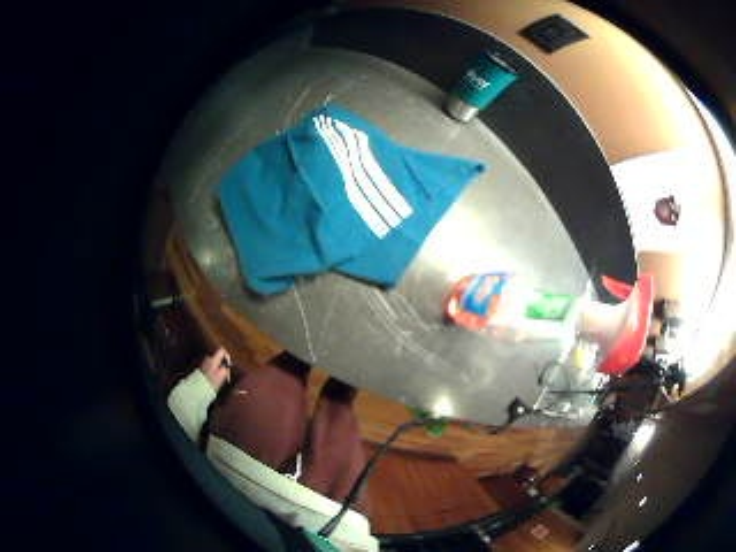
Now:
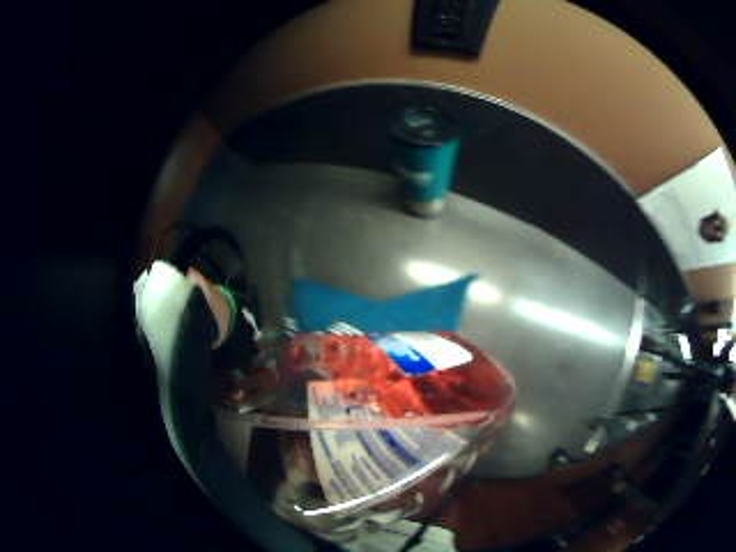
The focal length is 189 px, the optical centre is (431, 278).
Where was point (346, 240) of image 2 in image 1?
[387, 106]
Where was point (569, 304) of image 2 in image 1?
[544, 235]
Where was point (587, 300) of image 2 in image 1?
[557, 241]
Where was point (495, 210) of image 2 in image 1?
[505, 145]
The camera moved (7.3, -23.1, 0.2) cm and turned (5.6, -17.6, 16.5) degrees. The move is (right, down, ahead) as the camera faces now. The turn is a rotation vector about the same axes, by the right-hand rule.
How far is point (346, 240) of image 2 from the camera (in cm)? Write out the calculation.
In image 1: (387, 106)
Lens distortion: too large to triangulate
Estimated depth ≈ 34.1 cm
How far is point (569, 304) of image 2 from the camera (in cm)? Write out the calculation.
In image 1: (544, 235)
Lens distortion: too large to triangulate
Estimated depth ≈ 34.0 cm
